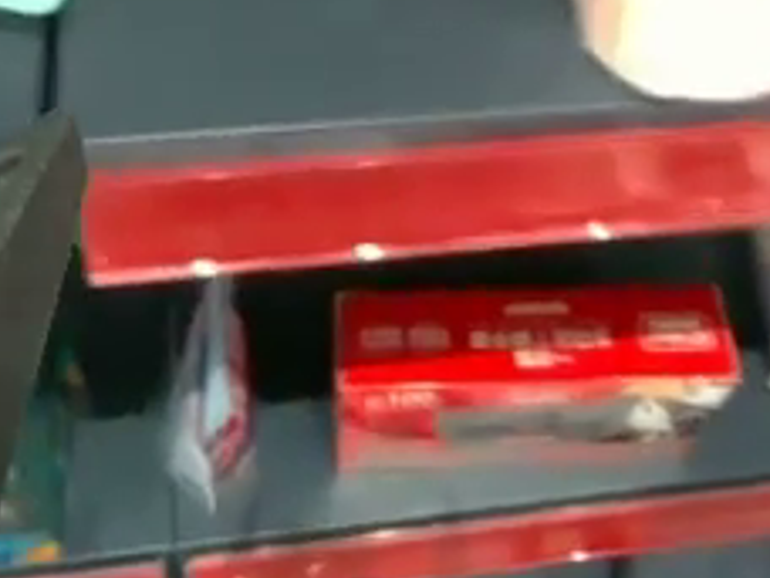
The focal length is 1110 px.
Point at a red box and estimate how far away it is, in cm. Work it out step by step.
Position in the image: (481, 373)
Edges: (340, 379), (738, 368)
Size in pixels = sqrt((738 - 340)^2 + (379 - 368)^2) = 398 px
Real size ≈ 23.6 cm
Distance = focal length * real size / size in pixels = 1110 * 23.6 / 398 = 65.8 cm
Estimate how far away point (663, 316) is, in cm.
66.7
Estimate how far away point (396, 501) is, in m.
0.70
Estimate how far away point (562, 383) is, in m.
0.64
